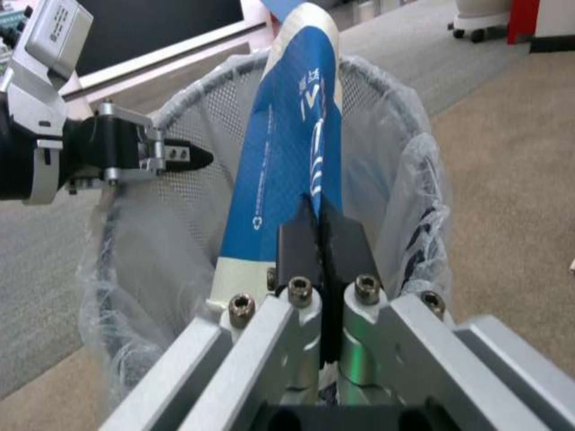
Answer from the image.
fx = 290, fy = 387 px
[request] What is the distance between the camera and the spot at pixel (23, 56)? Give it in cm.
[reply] roughly 16.7 cm
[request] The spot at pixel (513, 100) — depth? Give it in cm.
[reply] roughly 106.9 cm
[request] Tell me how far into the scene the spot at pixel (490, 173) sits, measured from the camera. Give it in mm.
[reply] roughly 772 mm
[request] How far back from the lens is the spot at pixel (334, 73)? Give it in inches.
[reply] roughly 6.1 in
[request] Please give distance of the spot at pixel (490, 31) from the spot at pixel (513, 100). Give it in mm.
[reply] roughly 1005 mm
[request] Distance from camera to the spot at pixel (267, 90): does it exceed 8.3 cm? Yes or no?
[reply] yes
